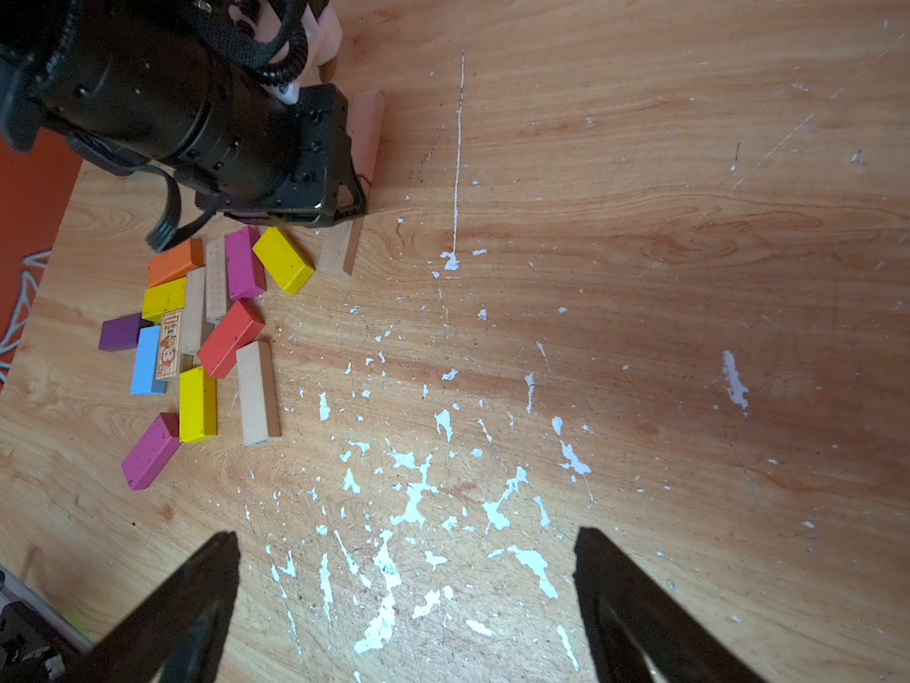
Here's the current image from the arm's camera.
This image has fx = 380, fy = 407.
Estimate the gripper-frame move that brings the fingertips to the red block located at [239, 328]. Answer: It's 148 millimetres left, 56 millimetres down and 233 millimetres forward in the gripper's frame.
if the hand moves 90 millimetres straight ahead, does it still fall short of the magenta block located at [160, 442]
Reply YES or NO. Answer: YES
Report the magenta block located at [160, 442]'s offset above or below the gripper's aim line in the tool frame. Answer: It's 142 millimetres down.
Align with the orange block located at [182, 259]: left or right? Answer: Confirmed: left.
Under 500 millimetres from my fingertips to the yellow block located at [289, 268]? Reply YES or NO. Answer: YES
